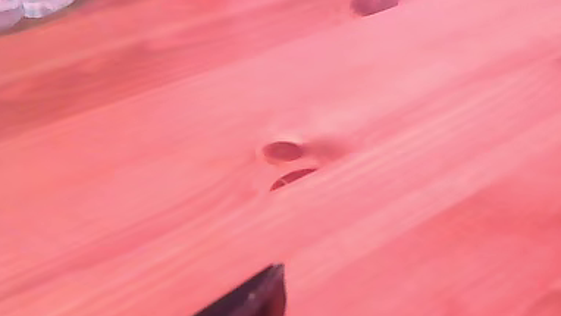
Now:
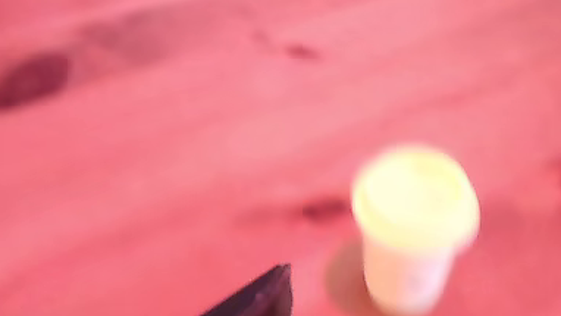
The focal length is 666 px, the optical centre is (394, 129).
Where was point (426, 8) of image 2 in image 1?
out of view
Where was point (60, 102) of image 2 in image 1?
[401, 8]
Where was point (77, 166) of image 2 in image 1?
[434, 40]
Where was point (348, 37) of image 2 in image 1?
out of view
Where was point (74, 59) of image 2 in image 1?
out of view
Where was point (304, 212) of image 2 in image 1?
out of view
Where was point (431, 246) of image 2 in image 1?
out of view
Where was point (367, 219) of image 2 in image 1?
out of view
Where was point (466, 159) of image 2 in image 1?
out of view
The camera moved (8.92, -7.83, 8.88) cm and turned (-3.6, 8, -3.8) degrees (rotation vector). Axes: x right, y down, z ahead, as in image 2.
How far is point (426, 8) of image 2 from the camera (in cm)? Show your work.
In image 1: out of view, so can't triangulate
Depth ≈ 35.2 cm
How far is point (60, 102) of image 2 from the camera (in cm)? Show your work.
In image 1: (401, 8)
Lens distortion: small
With the camera's turn undone = (401, 8) rotated by (3.6, -8, 3.8) degrees = (317, -39)
Parallax in x = 317 − 60 = 257 px
Pixels from centre = 317 − 394 = -77 px
Depth = (focal length × move right − pixels from centre × move ahead) ÷ parallax = (666 × 8.92 − (-77) × 8.88) ÷ 257 = (5940.72 − (-683.76)) ÷ 257 = 6624.48 ÷ 257 = 25.8 cm
